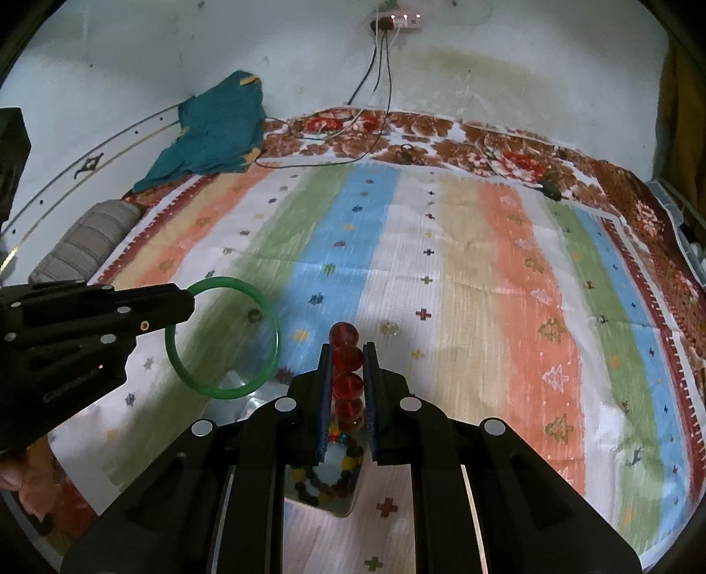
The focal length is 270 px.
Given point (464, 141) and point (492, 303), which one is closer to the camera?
point (492, 303)

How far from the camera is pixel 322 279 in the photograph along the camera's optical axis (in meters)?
0.387

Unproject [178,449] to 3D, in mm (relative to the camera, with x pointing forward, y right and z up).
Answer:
(51, -46, -42)

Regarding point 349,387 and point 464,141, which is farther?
point 464,141

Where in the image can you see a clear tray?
(324, 486)

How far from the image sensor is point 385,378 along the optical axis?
9.4 cm

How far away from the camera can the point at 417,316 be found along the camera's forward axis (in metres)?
0.332

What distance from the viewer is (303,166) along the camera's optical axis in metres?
0.670

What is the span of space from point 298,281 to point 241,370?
6.09 inches

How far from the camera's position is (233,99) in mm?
802

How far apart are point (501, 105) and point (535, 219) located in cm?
52.6

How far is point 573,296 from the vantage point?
0.339 metres

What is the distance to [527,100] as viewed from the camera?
0.614 meters

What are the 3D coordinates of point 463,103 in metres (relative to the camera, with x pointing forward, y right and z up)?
(0.719, 0.381, 0.638)

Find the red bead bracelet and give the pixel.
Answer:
(347, 375)

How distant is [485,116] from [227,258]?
0.922m

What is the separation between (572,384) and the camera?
244mm

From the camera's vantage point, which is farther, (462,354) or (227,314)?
(227,314)

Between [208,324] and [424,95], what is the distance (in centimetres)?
93.8
